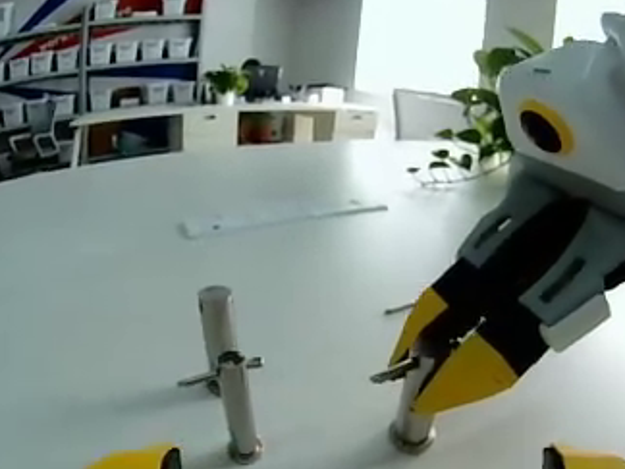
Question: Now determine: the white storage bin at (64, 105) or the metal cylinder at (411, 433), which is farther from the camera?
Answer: the white storage bin

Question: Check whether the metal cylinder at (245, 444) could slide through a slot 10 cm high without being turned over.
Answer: yes

